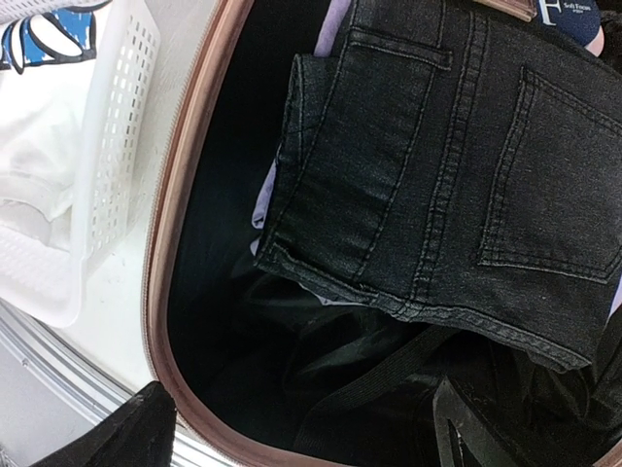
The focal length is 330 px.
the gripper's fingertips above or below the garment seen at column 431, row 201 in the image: below
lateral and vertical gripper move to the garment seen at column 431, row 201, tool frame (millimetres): right: 69, up: 27
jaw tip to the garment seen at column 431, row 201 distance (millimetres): 126
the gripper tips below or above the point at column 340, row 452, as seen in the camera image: above
